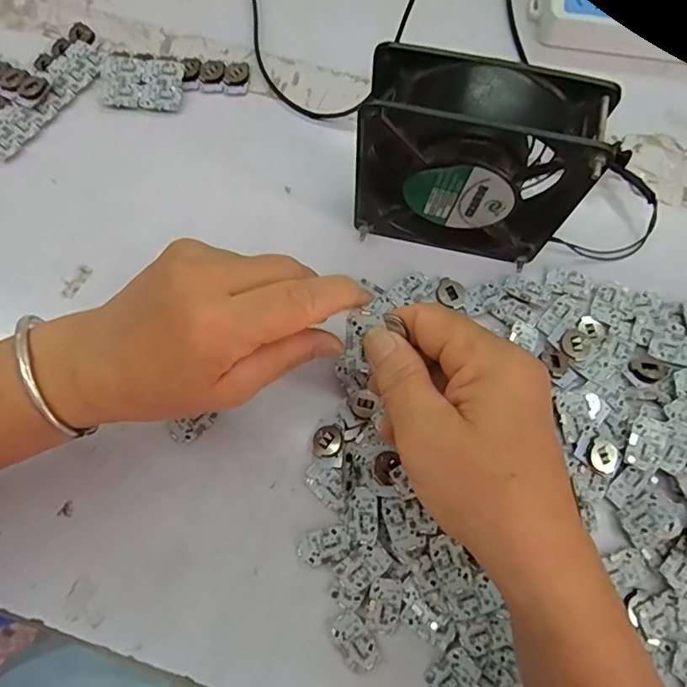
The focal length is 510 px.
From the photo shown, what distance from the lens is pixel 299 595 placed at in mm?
285

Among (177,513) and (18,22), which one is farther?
(18,22)

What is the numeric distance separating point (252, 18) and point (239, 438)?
32.2cm

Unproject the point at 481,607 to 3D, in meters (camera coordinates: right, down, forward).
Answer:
(0.072, 0.138, 0.266)

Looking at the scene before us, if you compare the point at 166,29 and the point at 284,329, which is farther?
the point at 166,29

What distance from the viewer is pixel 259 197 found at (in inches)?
13.90

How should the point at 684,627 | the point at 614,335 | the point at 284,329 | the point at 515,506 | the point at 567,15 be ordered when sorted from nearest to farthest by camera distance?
the point at 515,506 → the point at 284,329 → the point at 684,627 → the point at 614,335 → the point at 567,15

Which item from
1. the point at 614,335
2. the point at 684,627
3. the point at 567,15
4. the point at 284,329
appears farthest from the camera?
the point at 567,15

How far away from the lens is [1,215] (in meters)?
0.349

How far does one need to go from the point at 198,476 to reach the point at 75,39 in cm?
34.3

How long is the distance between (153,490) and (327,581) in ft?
0.376

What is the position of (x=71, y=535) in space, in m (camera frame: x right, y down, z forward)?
(-0.158, 0.112, 0.295)

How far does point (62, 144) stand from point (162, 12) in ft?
0.454

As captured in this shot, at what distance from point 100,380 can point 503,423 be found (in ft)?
0.540

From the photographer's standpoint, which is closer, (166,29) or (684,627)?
(684,627)

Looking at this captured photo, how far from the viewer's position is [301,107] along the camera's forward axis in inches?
14.85

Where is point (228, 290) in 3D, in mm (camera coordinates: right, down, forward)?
(-46, -21, 203)

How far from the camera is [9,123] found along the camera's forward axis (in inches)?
14.34

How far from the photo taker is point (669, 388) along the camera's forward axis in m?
0.307

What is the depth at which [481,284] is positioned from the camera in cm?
33.0

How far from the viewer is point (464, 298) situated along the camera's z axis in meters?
0.328

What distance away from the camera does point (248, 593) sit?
0.286m

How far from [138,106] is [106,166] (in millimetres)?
55
